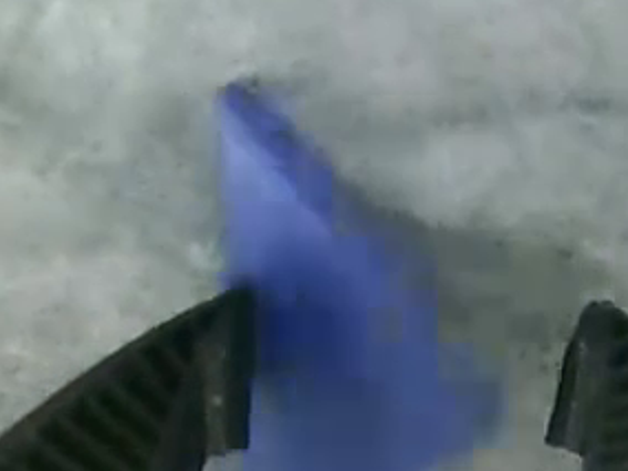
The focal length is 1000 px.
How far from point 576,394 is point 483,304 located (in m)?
0.018

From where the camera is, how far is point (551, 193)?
0.117m

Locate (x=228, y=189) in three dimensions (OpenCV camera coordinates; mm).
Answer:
(-10, -5, 115)

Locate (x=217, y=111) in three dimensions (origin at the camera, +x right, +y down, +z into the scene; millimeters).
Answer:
(-11, -14, 111)

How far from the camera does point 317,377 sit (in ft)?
0.406

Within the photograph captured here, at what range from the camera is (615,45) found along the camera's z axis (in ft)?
0.355

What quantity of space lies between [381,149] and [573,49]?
0.077 feet

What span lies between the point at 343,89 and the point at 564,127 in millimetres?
25

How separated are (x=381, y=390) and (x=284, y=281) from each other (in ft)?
0.060

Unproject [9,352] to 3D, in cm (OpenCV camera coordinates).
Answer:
(-3.8, 1.5, 12.7)

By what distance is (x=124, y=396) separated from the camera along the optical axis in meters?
0.105

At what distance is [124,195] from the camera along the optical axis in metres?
0.117

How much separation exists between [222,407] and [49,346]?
0.027m

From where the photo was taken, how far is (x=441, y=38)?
0.108m

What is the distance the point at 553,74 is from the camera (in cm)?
11.0

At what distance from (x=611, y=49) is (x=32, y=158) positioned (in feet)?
0.215

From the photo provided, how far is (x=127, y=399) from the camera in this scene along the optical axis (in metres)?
0.105

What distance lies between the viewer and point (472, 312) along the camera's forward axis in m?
0.126
